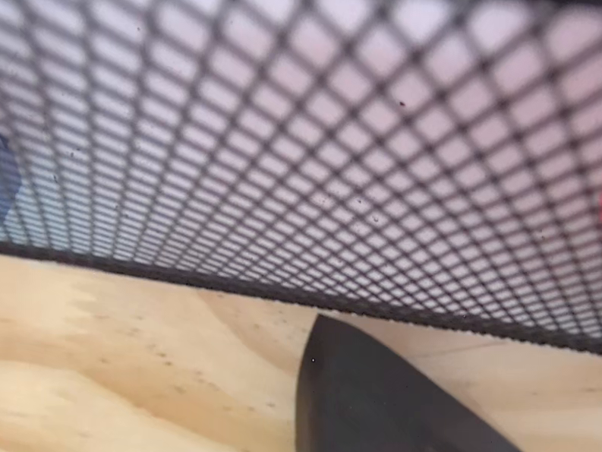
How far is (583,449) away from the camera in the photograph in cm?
9.0

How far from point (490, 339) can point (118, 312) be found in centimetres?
7.8

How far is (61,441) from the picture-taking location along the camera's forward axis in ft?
0.347

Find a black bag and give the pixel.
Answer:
(364, 410)

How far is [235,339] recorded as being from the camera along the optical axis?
10.6 cm

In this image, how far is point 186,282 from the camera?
11.3cm

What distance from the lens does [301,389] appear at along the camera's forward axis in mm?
97

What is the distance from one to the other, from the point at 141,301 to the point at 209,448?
0.032 m

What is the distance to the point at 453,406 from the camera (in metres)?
0.092

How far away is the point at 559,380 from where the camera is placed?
3.69 inches

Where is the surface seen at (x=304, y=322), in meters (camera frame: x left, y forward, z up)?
(-0.001, 0.105, -0.019)

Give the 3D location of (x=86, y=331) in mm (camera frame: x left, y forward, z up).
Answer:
(44, 111, -21)

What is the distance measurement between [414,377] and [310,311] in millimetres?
25

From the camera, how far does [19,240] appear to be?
0.125 metres
